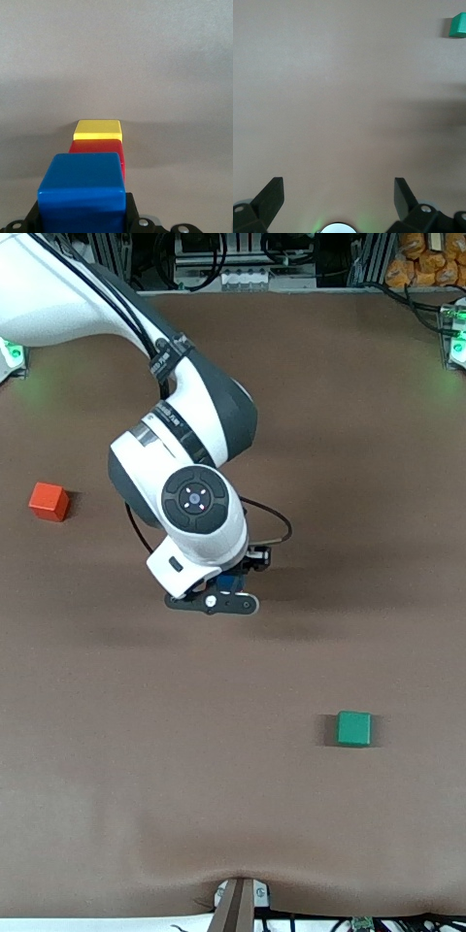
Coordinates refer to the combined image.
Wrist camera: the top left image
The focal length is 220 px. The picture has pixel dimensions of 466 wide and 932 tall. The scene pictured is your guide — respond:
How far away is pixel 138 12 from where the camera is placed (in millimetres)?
233

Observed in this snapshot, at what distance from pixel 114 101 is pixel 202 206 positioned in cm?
19.4

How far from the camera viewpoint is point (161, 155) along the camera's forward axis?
0.280m

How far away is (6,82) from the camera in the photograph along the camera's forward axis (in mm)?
245

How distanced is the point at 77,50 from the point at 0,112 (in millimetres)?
119

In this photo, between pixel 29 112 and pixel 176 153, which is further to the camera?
pixel 176 153

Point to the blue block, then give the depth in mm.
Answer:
[82, 199], 118 mm

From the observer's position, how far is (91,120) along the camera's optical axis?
0.259m

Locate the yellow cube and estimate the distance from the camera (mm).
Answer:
[97,129], 233 mm

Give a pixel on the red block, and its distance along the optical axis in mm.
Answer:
(97, 146), 206 mm

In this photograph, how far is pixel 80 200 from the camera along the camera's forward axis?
0.118 metres

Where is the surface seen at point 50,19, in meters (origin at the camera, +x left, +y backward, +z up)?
(0.070, -0.229, 0.104)

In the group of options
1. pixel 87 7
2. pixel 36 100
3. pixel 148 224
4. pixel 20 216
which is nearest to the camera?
pixel 148 224

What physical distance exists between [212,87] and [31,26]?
0.702 feet

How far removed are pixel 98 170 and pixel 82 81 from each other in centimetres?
13.6

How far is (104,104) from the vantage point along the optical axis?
0.848 ft

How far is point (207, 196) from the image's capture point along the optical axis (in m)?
0.300

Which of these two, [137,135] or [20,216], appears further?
[20,216]

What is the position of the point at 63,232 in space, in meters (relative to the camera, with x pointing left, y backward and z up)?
(0.031, -0.122, -0.067)

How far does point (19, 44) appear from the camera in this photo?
0.235 m
